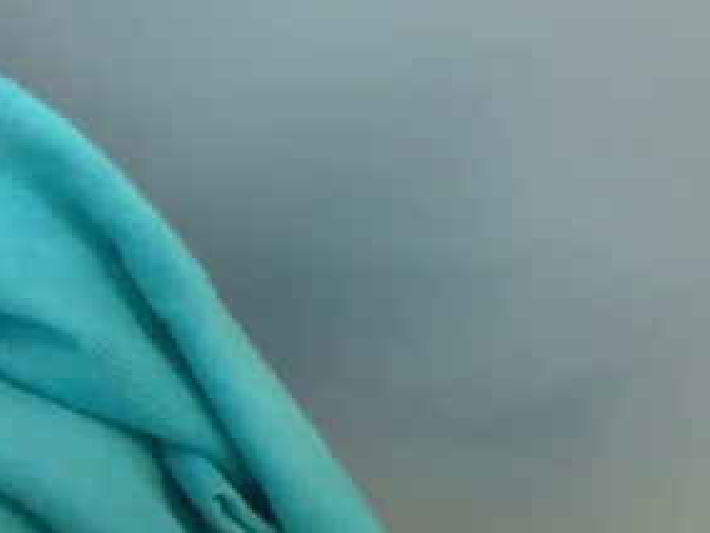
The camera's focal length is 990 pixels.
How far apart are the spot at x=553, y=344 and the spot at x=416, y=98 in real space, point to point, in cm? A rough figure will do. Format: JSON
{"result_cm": 6}

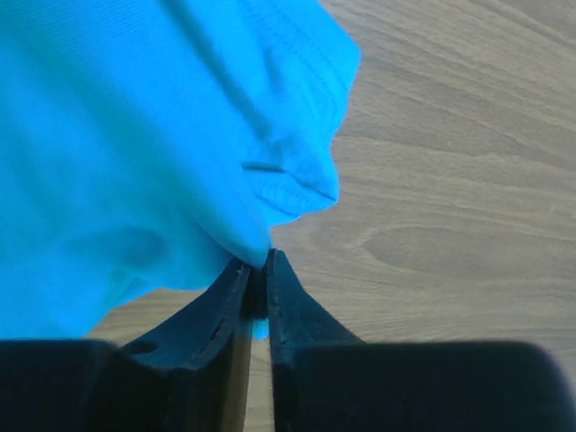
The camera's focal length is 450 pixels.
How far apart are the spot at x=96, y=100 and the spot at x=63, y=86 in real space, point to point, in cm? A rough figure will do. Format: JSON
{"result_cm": 1}

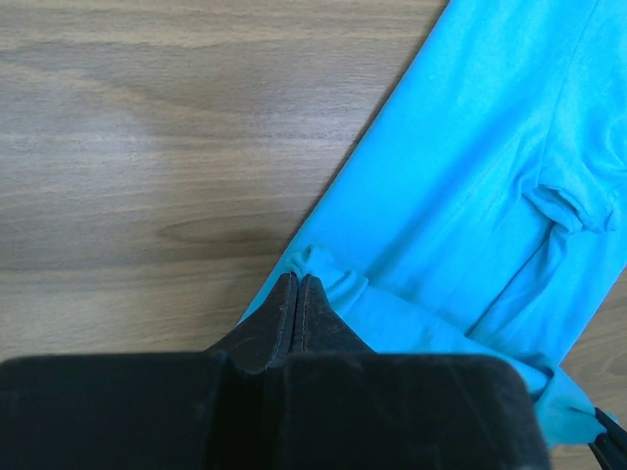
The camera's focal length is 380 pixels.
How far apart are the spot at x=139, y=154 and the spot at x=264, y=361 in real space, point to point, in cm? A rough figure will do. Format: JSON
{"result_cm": 13}

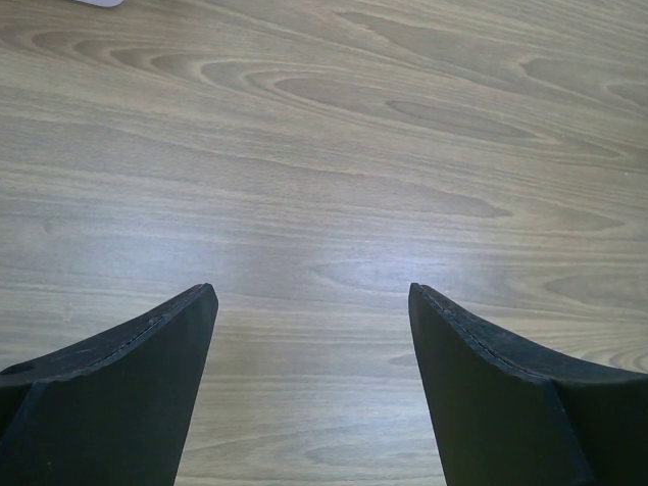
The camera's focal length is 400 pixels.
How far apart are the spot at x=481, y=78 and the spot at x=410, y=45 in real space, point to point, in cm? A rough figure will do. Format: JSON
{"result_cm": 7}

